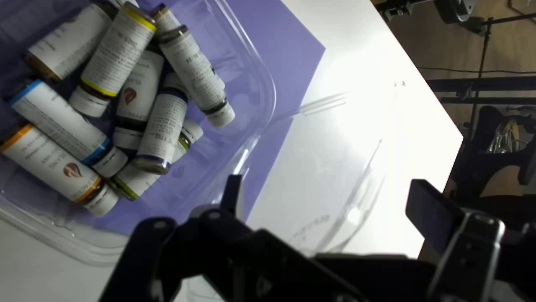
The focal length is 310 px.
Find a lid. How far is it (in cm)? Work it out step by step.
Position in the image: (92, 106)
Endpoints: (83, 114), (91, 95)
Apparent span = sqrt((91 - 83)^2 + (114 - 95)^2) = 21 px
True span ≈ 1.4 cm
Distance = focal length * true span / apparent span = 310 * 1.4 / 21 = 20.7 cm
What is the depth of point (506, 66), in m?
2.613
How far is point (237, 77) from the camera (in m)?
0.293
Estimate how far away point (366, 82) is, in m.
0.407
